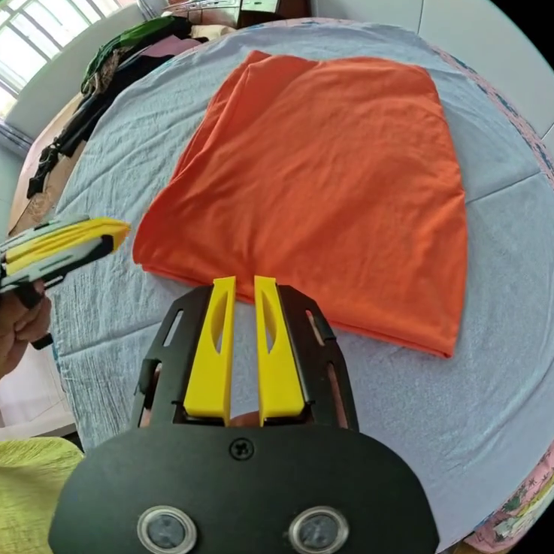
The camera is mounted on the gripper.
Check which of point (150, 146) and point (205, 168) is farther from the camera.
point (150, 146)
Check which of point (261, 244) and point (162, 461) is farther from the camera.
point (261, 244)
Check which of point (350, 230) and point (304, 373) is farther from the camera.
point (350, 230)
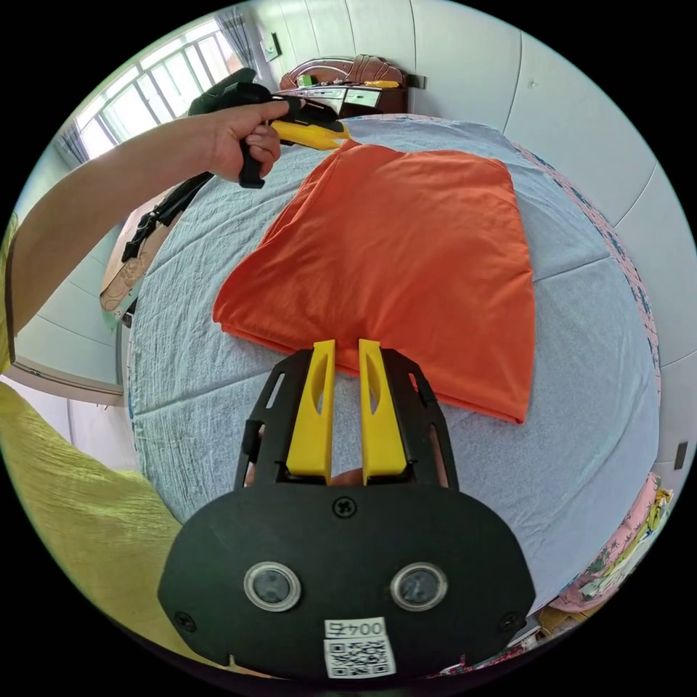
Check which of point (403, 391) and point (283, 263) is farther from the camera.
point (283, 263)
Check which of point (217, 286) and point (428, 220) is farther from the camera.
point (217, 286)
